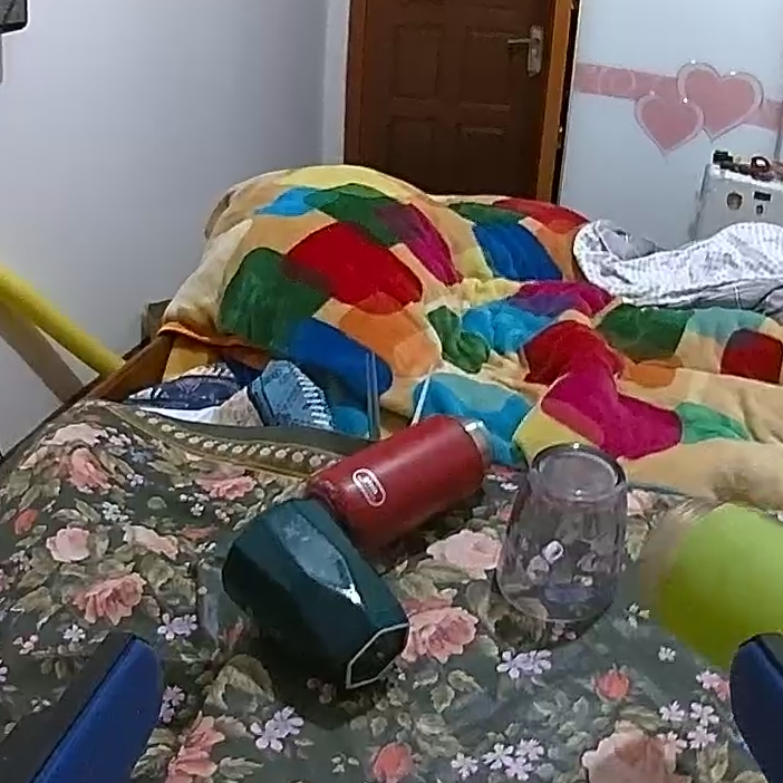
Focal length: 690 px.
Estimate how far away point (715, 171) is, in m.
1.739
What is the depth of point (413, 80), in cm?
260.8
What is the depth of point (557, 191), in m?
2.163
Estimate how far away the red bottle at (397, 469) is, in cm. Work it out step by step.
Physical span ≈ 5.9 cm
Opposite edges: (380, 441), (429, 521)
Span in the image = √((429 − 380)² + (521 − 441)²) = 94 px
Depth = focal length × physical span ÷ span in the image = 690 × 5.9 ÷ 94 = 43.3 cm
